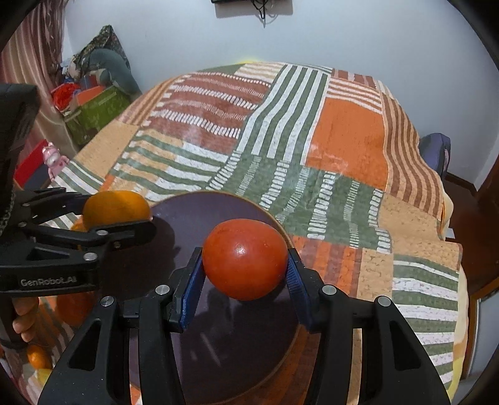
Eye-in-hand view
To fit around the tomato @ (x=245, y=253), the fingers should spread 4.7 cm.
